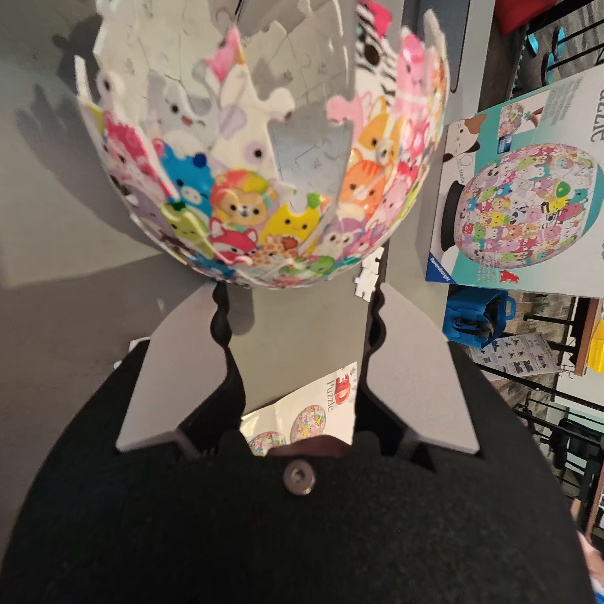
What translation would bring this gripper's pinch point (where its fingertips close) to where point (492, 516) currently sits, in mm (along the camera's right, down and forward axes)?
(36, 50, -95)

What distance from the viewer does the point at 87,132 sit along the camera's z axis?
0.124 metres

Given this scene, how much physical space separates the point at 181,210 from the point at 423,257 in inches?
12.56

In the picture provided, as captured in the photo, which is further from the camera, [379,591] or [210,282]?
[210,282]

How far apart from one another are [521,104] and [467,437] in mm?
347

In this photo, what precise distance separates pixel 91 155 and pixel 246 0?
109mm

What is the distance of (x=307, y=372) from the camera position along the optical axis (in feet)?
0.770

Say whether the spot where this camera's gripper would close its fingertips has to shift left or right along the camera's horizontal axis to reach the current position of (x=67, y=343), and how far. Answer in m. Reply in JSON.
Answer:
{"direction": "left", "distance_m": 0.121}

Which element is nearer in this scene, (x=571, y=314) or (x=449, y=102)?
(x=449, y=102)

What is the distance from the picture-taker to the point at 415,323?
0.095 metres

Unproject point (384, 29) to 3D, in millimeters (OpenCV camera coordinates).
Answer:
(17, -55, 51)

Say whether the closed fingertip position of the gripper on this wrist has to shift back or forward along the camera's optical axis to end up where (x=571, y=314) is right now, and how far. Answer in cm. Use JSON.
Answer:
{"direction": "forward", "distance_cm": 406.1}

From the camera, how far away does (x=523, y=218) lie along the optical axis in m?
0.252

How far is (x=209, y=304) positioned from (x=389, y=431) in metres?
0.079

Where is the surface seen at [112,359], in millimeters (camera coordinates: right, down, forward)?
(-108, 33, 144)

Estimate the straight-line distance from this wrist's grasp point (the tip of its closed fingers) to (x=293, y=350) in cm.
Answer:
9.4

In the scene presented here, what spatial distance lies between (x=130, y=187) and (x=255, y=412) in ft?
0.606

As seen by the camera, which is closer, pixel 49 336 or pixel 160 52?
pixel 160 52

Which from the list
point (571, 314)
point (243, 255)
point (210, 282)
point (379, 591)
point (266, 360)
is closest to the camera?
point (379, 591)

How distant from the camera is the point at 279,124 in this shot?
52 mm

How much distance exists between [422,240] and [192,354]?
1.026ft

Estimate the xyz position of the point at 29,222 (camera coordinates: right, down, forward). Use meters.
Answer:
(-0.126, -0.037, 0.117)

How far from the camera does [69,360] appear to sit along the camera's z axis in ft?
0.437

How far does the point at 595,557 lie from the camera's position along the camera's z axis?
1585mm

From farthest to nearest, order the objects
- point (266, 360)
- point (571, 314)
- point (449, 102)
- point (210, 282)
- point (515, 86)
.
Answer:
point (571, 314) → point (515, 86) → point (449, 102) → point (266, 360) → point (210, 282)

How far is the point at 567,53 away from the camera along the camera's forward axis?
2.427 meters

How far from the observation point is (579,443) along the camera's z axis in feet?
9.909
